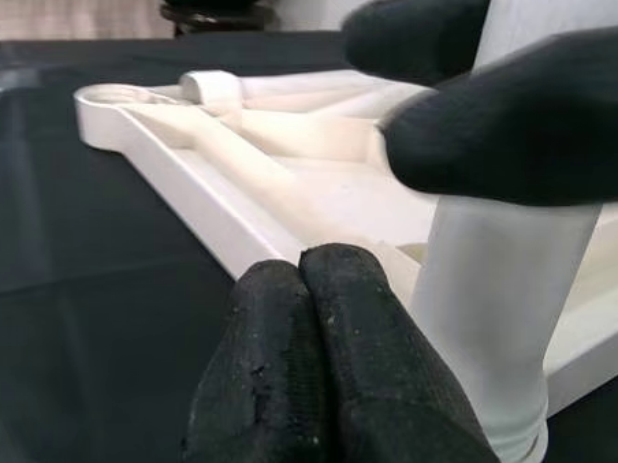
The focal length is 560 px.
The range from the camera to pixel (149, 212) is 12.7 inches.
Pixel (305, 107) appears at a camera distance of 17.0 inches.
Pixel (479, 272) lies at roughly 5.3 inches from the camera.
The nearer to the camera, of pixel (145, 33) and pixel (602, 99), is pixel (602, 99).
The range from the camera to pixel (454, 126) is 3.0 inches.
